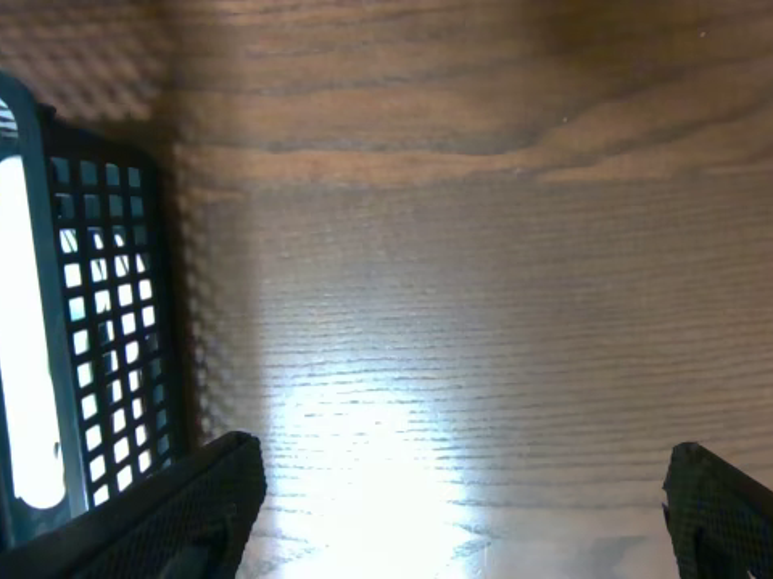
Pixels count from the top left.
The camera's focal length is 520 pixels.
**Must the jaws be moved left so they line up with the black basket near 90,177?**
Yes.

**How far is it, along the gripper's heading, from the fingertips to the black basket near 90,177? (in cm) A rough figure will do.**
About 12 centimeters.

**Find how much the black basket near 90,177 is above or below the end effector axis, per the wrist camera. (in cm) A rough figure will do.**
Up by 3 centimeters.

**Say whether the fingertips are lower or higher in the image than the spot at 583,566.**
Higher.

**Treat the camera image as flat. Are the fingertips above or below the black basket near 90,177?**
Below.

